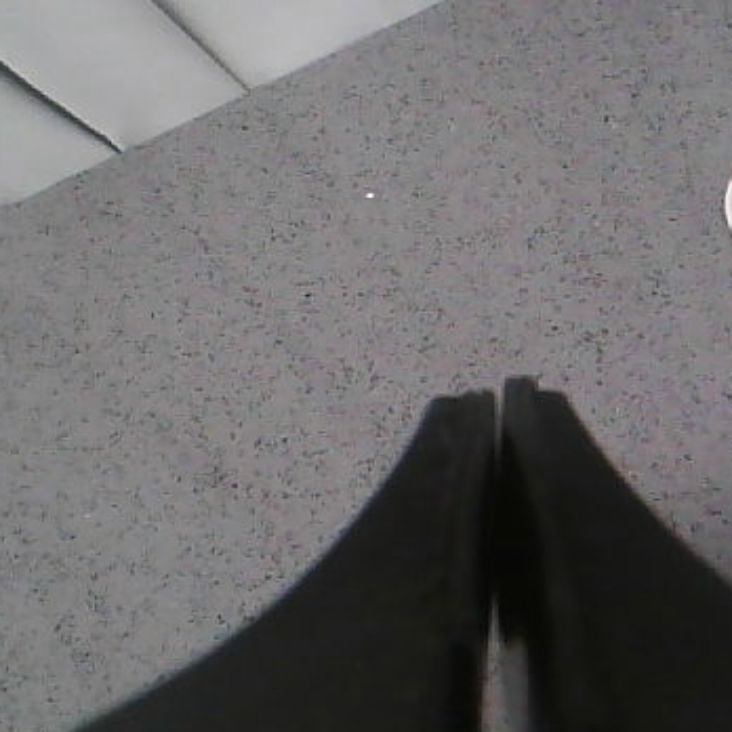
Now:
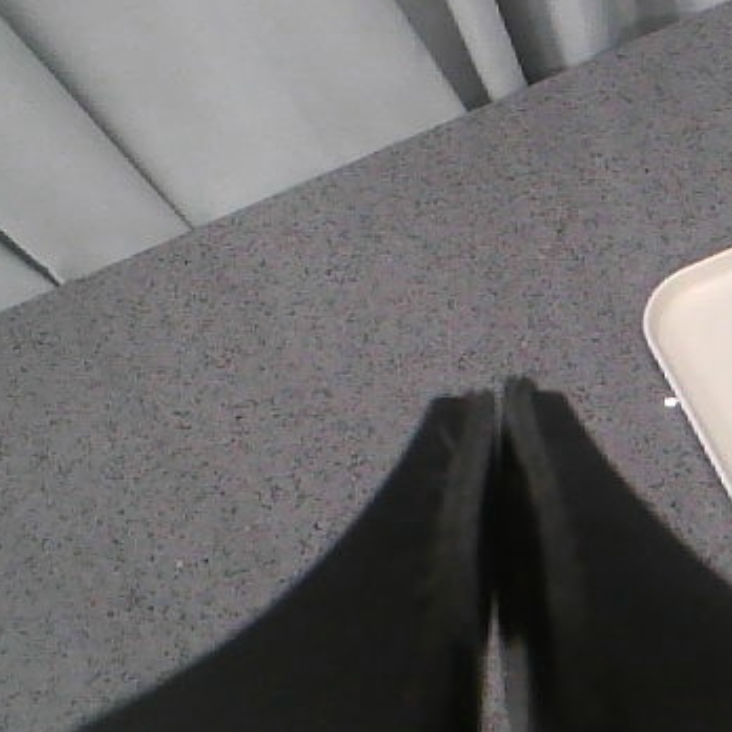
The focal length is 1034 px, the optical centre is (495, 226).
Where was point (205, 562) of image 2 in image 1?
[283, 442]
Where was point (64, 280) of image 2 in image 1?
[124, 147]
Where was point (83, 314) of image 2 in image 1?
[145, 183]
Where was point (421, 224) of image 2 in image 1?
[486, 87]
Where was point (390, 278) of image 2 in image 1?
[454, 148]
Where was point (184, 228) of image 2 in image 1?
[240, 91]
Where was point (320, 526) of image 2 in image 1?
[395, 410]
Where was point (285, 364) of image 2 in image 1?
[351, 241]
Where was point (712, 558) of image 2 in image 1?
out of view
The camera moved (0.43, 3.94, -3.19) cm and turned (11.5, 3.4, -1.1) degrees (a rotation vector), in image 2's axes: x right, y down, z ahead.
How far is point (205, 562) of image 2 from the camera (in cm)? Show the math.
Same point in image 1: (283, 442)
Lens distortion: small
Without the rotation = (283, 442) rotated by (-11.5, -3.4, 1.1) degrees = (195, 671)
Parallax in y = 671 - 562 = 109 px
Pixels from centre = 671 - 226 = 445 px
Depth = (focal length × move down - pixels from centre × move ahead) / parallax = (1034 × 3.94 - 445 × (-3.19)) / 109 = (4073.96 - (-1419.55)) / 109 = 5493.51 / 109 = 50.4 cm
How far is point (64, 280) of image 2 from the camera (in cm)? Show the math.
Same point in image 1: (124, 147)
Lens distortion: small
Without the rotation = (124, 147) rotated by (-11.5, -3.4, 1.1) degrees = (51, 348)
Parallax in y = 348 - 280 = 68 px
Pixels from centre = 348 - 226 = 122 px
Depth = (focal length × move down - pixels from centre × move ahead) / parallax = (1034 × 3.94 - 122 × (-3.19)) / 68 = (4073.96 - (-389.18)) / 68 = 4463.14 / 68 = 65.6 cm
